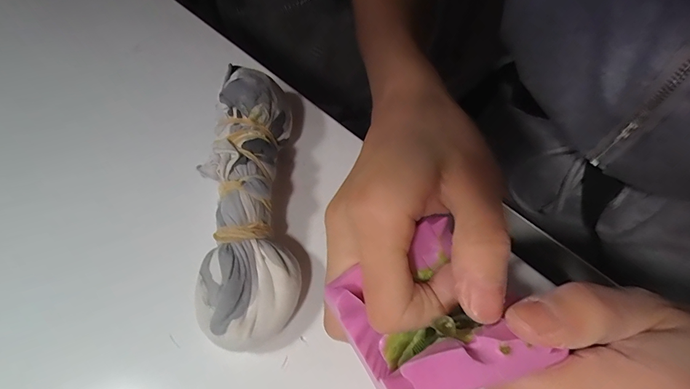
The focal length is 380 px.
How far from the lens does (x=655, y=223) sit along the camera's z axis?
29.8cm

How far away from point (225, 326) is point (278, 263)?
37mm

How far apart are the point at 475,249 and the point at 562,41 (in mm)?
160

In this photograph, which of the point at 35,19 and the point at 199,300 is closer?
the point at 199,300

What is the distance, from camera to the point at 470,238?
0.414 ft

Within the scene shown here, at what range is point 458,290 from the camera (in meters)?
0.12

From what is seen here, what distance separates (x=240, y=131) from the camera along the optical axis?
21.1 cm

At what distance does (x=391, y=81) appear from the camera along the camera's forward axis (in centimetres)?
18.9

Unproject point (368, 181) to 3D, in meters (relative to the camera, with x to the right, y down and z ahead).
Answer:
(0.009, -0.005, 0.140)

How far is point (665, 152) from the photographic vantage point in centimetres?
20.1

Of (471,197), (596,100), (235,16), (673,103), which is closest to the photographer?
(471,197)

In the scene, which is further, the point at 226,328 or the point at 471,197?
the point at 226,328

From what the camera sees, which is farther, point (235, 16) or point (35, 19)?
point (235, 16)

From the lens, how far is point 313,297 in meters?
0.20

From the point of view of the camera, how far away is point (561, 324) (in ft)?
0.35

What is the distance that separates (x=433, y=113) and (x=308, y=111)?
129mm

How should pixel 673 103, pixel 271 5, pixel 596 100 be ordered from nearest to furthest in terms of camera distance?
pixel 673 103, pixel 596 100, pixel 271 5

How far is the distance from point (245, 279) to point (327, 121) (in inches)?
5.09

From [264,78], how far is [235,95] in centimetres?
2.3

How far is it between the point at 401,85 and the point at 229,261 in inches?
4.62

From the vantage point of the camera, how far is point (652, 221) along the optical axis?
299 mm

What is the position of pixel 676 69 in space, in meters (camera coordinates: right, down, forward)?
(0.141, -0.053, 0.160)

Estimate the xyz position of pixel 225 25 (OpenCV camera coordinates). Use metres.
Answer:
(-0.246, -0.348, 0.776)
